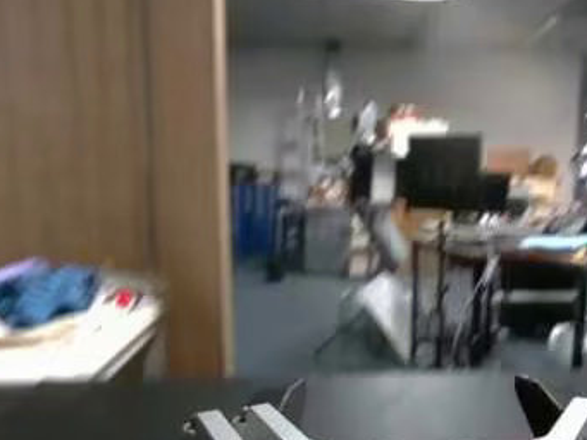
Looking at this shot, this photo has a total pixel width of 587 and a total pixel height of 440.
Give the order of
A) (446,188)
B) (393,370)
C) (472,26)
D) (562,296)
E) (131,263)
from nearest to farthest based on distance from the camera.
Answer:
1. (131,263)
2. (446,188)
3. (393,370)
4. (562,296)
5. (472,26)

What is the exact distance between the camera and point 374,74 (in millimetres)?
6621

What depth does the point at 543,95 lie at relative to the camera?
20.498 feet

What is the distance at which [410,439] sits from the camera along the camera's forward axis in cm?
48.2

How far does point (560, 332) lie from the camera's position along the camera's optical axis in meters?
2.85

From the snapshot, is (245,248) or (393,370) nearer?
(393,370)

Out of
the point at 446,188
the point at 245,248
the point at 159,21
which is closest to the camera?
the point at 159,21

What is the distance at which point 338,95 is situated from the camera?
6.72m

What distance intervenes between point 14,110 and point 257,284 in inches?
173.93

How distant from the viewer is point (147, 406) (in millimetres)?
581

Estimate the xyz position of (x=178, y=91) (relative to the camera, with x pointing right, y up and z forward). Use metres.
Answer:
(-0.221, 0.252, 1.195)

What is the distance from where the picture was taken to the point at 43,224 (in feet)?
4.67

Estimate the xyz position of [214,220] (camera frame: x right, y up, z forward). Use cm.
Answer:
(-13.8, -0.3, 106.5)

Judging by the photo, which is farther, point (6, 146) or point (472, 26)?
point (472, 26)

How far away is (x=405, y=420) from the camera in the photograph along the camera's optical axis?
51.9 cm

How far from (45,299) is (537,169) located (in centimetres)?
631.5

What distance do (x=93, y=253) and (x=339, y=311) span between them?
3.25m

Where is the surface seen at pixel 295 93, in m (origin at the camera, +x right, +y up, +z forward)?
(0.048, 1.462, 6.784)

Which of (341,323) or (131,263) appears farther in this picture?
(341,323)

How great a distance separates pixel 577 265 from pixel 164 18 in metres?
1.38

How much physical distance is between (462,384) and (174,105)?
0.86 meters

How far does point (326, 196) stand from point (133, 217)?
15.950ft

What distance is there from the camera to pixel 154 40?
4.392ft
